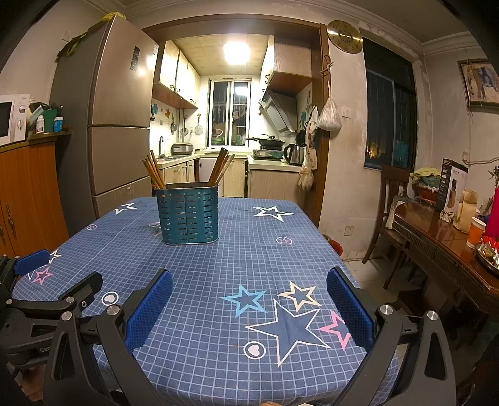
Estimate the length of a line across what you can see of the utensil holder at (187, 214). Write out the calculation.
True size ~ 14.7 cm
Edge pixels: (158, 215), (218, 212)
Size in pixels = sqrt((218 - 158)**2 + (215 - 212)**2) = 60 px
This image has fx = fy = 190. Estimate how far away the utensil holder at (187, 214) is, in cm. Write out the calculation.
Depth = focal length * true size / size in pixels = 190 * 14.7 / 60 = 46.5 cm
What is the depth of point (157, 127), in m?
2.364
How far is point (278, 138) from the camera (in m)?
2.839
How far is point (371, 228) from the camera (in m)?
1.546
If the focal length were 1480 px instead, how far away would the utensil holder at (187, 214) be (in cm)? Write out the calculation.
Depth = focal length * true size / size in pixels = 1480 * 14.7 / 60 = 362.6 cm
